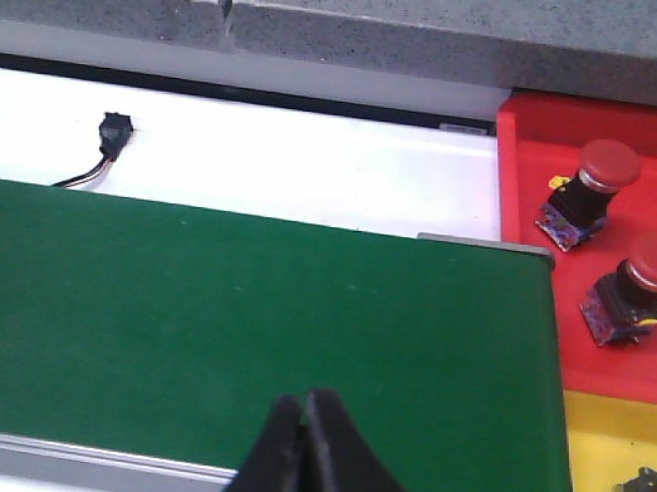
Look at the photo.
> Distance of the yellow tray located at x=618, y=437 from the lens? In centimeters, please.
36.3 cm.
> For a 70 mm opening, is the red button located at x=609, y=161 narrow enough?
Yes.
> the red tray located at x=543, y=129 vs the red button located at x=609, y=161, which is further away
The red tray.
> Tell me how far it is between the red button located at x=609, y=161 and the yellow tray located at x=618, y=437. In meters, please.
0.168 m.
